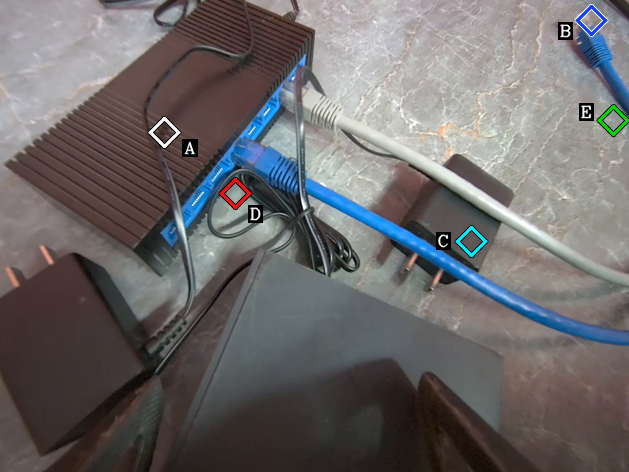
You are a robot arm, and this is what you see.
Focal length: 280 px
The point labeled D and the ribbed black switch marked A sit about 42 mm from each other.
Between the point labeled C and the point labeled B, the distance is 301 mm.
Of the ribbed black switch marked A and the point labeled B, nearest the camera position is the ribbed black switch marked A.
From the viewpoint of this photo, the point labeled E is 228 mm away.
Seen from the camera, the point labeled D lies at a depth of 142 mm.
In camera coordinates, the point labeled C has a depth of 132 mm.
